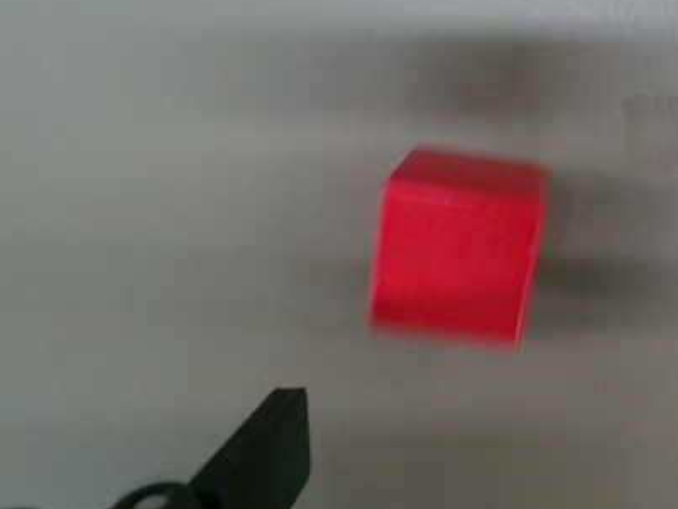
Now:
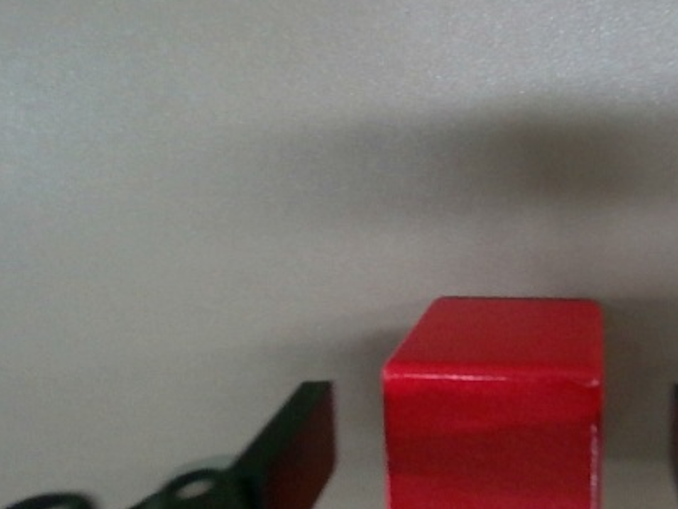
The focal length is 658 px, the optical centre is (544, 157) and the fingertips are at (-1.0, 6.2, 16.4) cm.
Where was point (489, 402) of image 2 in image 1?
[462, 209]
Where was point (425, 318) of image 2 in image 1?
[406, 159]
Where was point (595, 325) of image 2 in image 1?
[540, 178]
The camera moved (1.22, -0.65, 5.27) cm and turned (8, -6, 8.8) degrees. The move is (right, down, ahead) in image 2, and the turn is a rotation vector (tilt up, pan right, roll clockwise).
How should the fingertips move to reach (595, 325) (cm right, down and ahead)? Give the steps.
In image 1: (540, 178)
Lens distortion: small
Without the rotation = (540, 178) rotated by (-8, 6, -8.8) degrees = (620, 266)
Disparity in y = 266 − 325 = -59 px
Pixels from centre = 266 − 157 = 109 px
Depth = (focal length × move down − pixels from centre × move ahead) / disparity = (658 × (-0.65) − 109 × 5.27) / (-59) = (-427.7 − 574.43) / (-59) = -1002.13 / (-59) = 17.0 cm
Right of the camera = (x − centre x) × depth / focal length = (595 − 544) × 17.0 / 658 = 1.3 cm
Down from the camera = (y − centre y) × depth / focal length = (325 − 157) × 17.0 / 658 = 4.3 cm
From the fingertips = (right, down, depth) − fingertips = (1.3, 4.3, 17.0) − (-1.0, 6.2, 16.4) = (2.3, -1.9, 0.6) cm
Is that point where the fingertips would close? no
